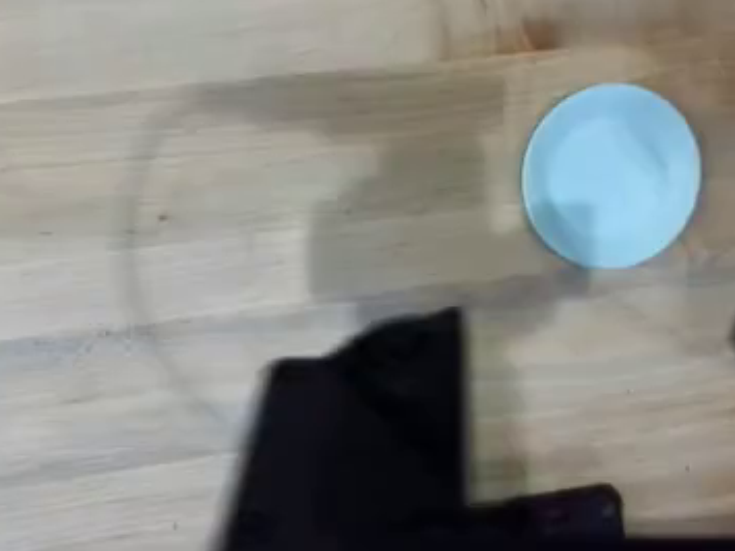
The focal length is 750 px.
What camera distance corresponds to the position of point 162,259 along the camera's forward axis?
1.543ft

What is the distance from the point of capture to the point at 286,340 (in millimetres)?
481

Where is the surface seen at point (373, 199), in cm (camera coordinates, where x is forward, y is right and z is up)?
(46.7, 0.4, 4.7)

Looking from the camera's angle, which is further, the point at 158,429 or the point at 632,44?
the point at 158,429

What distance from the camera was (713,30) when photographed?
0.455m

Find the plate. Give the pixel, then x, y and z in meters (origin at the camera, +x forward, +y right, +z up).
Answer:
(611,177), at (0.463, 0.154, 0.062)

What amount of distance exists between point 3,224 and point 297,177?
17.4cm

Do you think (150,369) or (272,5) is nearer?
(272,5)

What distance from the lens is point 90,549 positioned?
500 mm

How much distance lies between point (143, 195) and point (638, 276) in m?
0.314

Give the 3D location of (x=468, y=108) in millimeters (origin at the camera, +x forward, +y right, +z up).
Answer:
(460, 63, 103)

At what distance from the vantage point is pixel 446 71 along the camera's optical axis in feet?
1.495

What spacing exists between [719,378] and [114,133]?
0.416 meters

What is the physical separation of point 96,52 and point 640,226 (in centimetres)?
34.4

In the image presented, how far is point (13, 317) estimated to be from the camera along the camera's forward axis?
474 millimetres

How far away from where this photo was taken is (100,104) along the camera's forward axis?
45.5 cm

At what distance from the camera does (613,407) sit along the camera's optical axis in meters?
0.494
